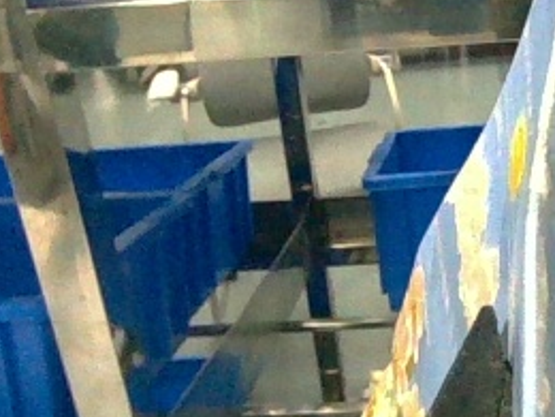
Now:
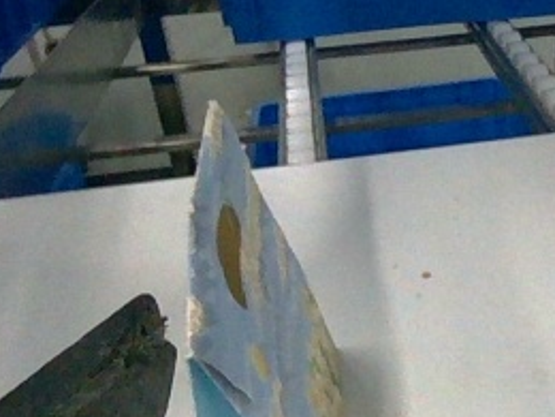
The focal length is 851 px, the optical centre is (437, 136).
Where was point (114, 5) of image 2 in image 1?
[287, 261]
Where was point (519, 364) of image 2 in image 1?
out of view
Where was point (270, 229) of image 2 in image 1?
out of view
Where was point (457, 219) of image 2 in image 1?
out of view
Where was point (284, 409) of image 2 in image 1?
out of view
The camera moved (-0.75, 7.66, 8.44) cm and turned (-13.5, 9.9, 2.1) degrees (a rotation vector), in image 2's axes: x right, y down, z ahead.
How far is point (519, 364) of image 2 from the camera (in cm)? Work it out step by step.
Same point in image 1: out of view, so can't triangulate
Depth ≈ 40.8 cm
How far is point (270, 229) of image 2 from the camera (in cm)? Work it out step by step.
Same point in image 1: out of view, so can't triangulate
Depth ≈ 34.8 cm
